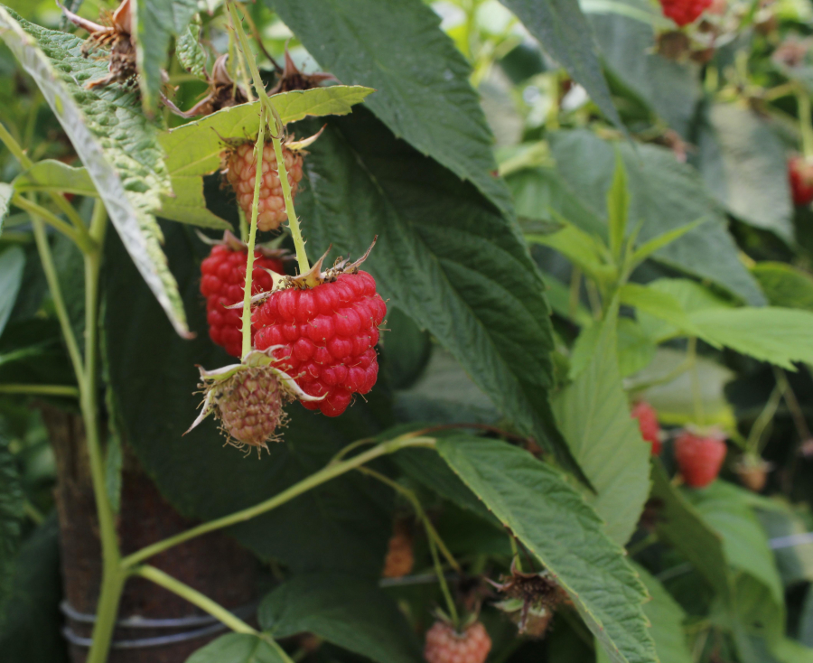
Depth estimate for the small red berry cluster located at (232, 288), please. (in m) 0.169 meters
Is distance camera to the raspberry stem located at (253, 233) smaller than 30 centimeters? yes
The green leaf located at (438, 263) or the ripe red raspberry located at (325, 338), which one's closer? the ripe red raspberry
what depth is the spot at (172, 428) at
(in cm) 20.5 centimeters
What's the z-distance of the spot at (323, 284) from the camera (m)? 0.147 meters
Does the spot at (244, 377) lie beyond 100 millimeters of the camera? yes
